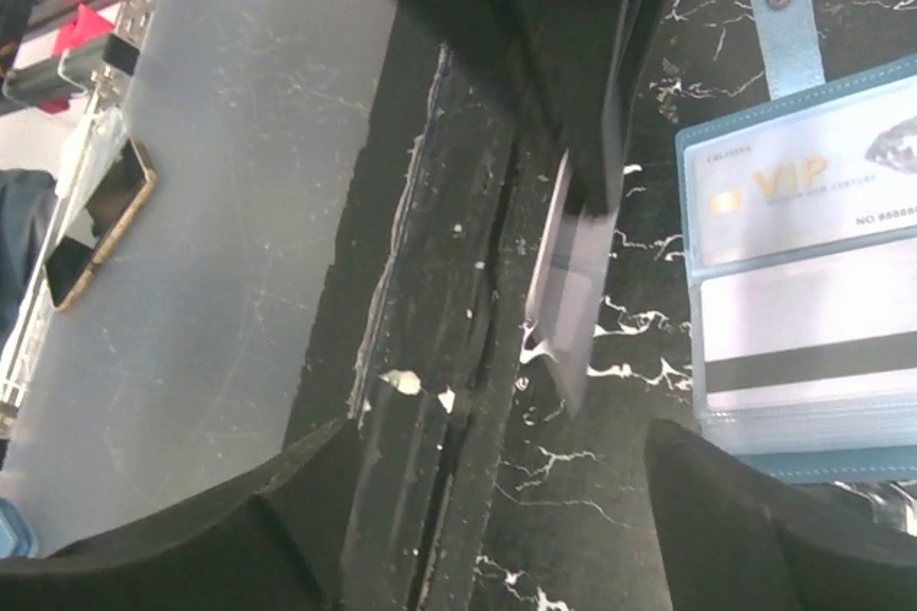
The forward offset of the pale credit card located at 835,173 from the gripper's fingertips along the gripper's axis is 12.3 cm.
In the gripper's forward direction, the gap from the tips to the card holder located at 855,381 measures 4.4 cm.
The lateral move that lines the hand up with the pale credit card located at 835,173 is 12.8 cm to the right.
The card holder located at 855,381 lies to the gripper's right.
